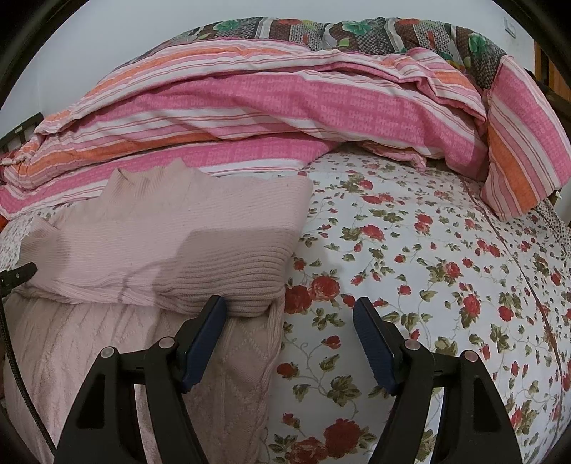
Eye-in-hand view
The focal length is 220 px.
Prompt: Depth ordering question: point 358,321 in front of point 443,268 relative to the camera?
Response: Yes.

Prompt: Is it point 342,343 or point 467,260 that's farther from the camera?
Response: The farther one is point 467,260.

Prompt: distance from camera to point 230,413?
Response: The camera is 7.2 centimeters from point 230,413.

